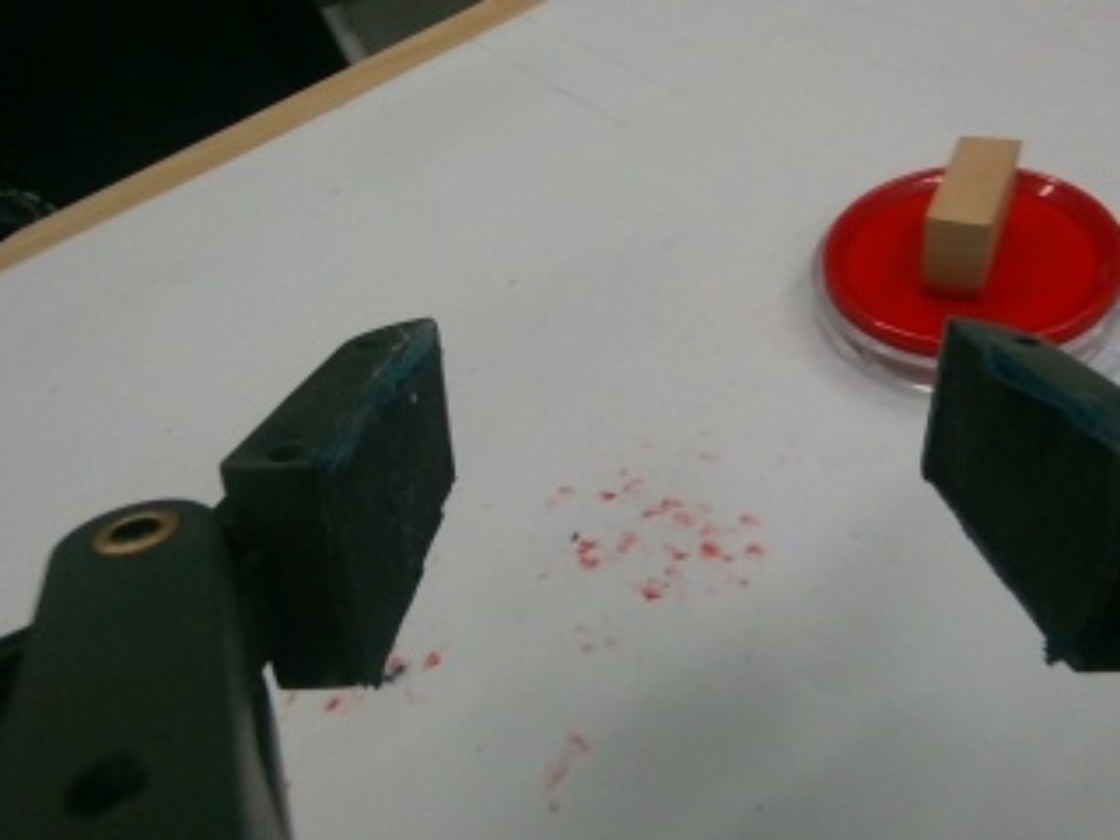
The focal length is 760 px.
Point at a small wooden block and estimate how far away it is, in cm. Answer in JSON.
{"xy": [967, 208], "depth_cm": 17.7}
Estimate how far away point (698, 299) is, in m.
0.232
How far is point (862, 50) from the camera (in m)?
0.306
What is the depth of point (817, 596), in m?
0.163
